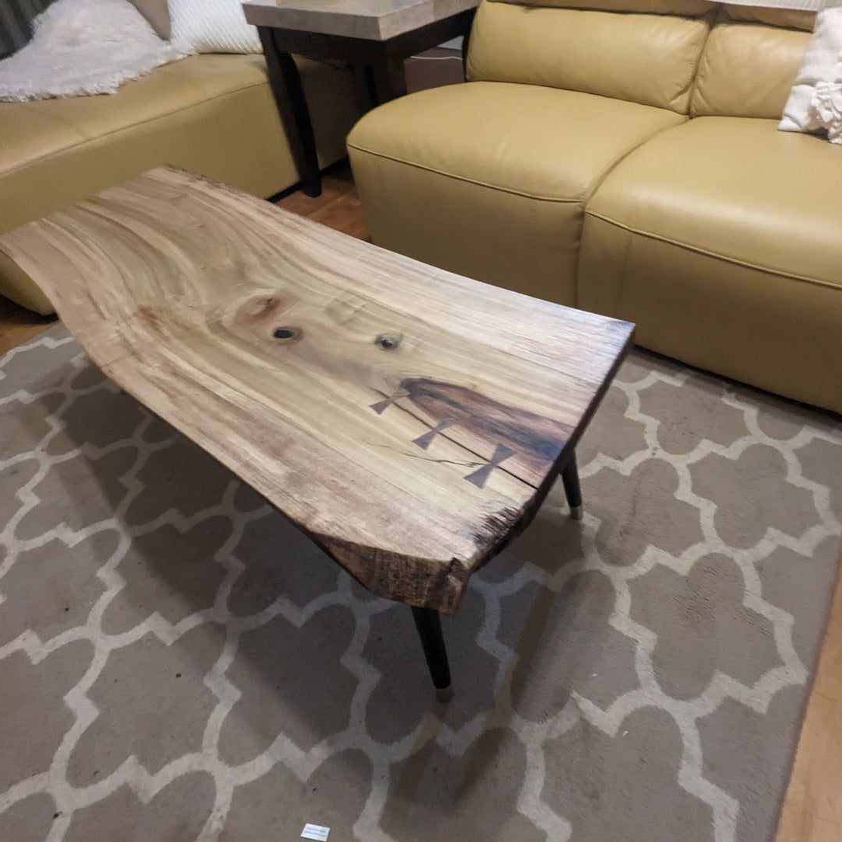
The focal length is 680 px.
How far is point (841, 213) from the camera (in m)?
0.999
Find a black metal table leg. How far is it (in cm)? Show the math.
Location: (292, 109)
Edges: (265, 26), (317, 194)
Size in the image = √((317 − 265)² + (194 − 26)²) = 176 px
Real size ≈ 45.7 cm
Depth = focal length × real size / size in the image = 680 × 45.7 / 176 = 176.6 cm
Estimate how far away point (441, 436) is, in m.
0.748
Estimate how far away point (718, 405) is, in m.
1.238
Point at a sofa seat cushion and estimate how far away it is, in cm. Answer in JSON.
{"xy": [795, 262], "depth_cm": 100.1}
